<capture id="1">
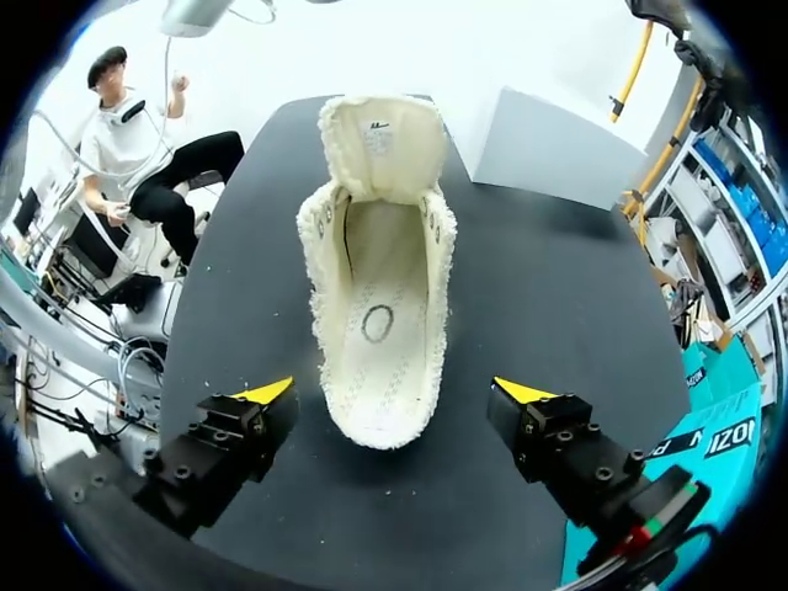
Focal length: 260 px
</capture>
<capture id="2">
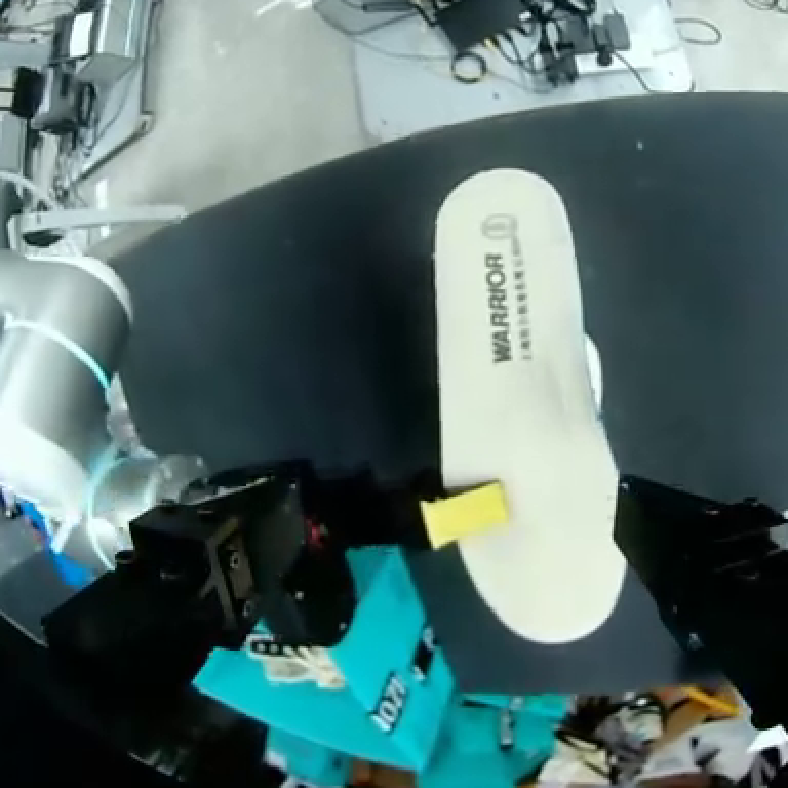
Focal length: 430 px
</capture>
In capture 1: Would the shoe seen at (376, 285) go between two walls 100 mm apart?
Yes.
